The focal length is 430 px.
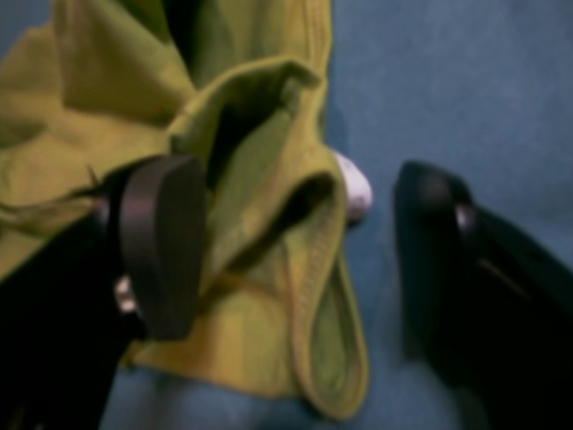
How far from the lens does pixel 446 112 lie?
4.54 inches

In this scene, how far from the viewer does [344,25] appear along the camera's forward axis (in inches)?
5.39

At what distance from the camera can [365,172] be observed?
0.128 m

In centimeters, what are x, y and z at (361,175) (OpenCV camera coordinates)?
(2.1, -1.1, 11.8)

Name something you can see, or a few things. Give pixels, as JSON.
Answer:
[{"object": "white tag", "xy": [352, 192]}]

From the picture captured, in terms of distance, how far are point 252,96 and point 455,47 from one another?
5.8cm

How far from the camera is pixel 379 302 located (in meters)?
0.121

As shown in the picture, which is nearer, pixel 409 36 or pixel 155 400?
pixel 409 36

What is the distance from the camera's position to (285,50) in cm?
14.1

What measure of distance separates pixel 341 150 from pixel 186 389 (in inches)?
4.08

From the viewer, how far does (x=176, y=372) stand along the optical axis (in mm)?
159

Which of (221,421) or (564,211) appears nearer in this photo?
(564,211)

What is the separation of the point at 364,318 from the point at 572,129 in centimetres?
7.2

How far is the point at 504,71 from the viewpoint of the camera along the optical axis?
108 millimetres

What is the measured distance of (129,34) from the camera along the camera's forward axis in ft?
0.404

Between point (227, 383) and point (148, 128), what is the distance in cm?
9.0

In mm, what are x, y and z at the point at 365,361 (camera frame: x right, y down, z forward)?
(22, 41, 119)

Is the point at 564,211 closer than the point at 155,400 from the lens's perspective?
Yes
